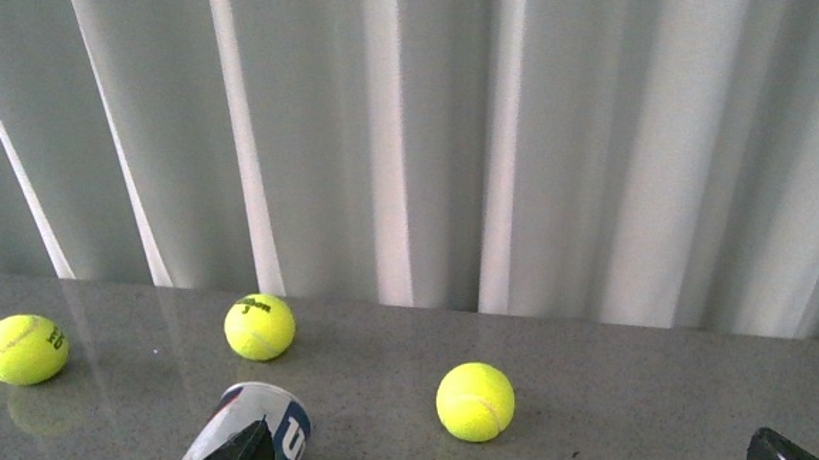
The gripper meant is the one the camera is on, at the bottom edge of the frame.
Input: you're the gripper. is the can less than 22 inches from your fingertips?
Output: yes
